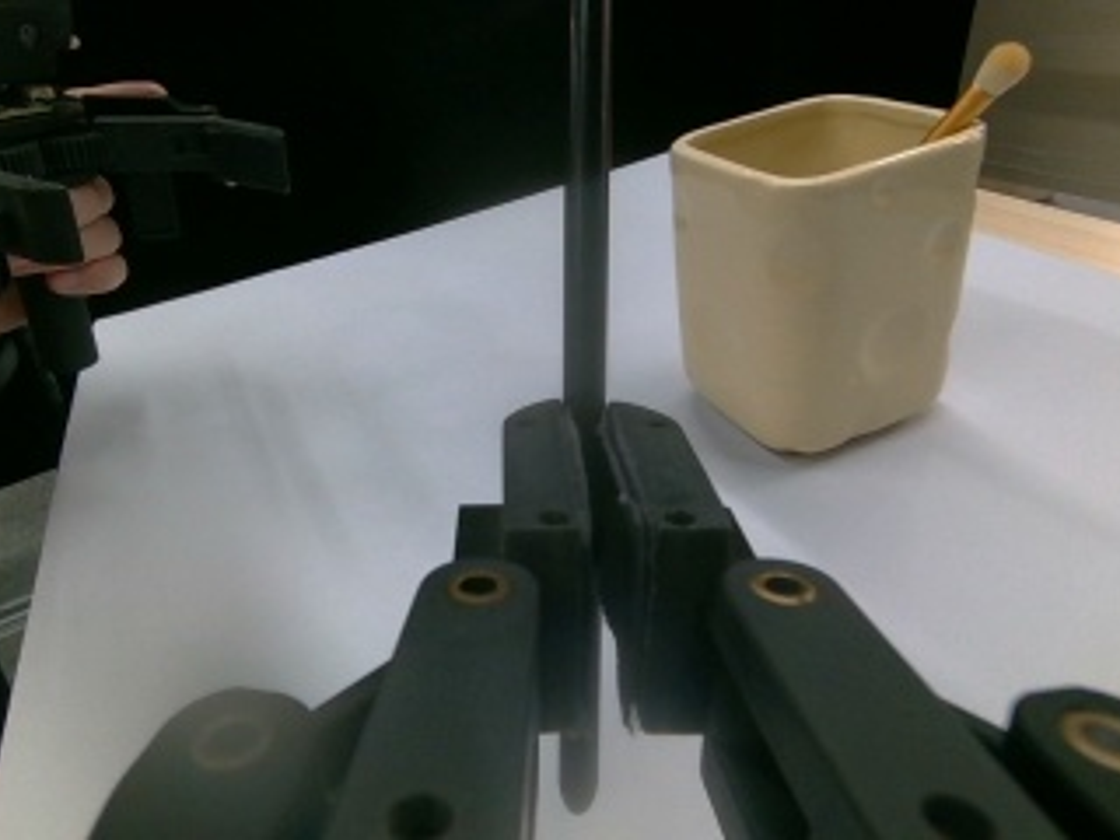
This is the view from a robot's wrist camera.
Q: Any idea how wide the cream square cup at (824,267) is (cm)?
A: About 9.8 centimetres.
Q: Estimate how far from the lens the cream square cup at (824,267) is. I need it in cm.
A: Around 24.1 centimetres.
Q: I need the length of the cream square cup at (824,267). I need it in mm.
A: Looks like 138 millimetres.
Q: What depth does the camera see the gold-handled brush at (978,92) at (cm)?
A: I'd estimate 23.7 centimetres.
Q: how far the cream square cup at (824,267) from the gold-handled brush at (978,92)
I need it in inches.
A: Looks like 2.8 inches.
